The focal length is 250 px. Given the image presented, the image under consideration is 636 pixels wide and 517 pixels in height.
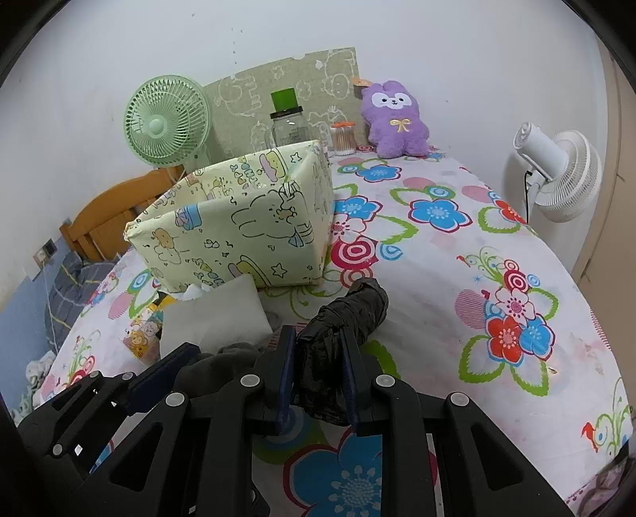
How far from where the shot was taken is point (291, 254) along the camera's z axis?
19.6cm

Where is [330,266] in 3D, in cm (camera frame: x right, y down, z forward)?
(1.4, -0.6, 23.7)

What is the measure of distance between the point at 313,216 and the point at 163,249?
147 millimetres

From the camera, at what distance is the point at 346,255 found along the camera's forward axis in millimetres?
243

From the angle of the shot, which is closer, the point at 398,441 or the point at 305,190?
the point at 398,441

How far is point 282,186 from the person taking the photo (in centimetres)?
15.8

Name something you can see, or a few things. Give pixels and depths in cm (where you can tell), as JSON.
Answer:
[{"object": "box", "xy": [239, 227], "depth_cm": 18.2}, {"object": "white fan", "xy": [557, 171]}]

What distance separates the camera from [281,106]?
42.0 centimetres

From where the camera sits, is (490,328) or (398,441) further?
(490,328)

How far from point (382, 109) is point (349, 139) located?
11.0cm

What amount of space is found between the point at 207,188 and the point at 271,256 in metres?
0.199

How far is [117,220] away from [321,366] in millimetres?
1044

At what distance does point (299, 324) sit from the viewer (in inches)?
7.52

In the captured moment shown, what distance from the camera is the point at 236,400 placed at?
0.067m

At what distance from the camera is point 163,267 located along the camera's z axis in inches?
8.68

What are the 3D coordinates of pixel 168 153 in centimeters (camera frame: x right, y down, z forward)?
(-31.1, -25.2, 40.3)

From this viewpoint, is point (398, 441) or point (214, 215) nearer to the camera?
point (398, 441)

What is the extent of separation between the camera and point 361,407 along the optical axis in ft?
0.229
